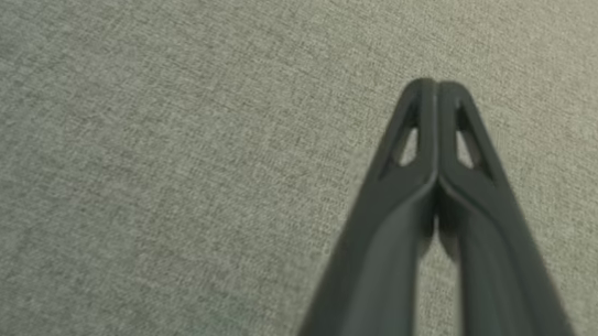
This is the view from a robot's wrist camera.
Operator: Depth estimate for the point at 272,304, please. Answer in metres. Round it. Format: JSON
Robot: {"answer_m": 0.17}
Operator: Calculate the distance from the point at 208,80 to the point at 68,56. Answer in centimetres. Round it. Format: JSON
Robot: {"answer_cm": 4}
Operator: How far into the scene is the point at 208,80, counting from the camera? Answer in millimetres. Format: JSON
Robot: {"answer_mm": 192}
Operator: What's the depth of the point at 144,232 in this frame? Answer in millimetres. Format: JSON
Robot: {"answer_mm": 166}
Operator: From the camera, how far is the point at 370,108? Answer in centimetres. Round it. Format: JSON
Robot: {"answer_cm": 21}
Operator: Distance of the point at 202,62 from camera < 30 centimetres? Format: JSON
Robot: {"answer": true}
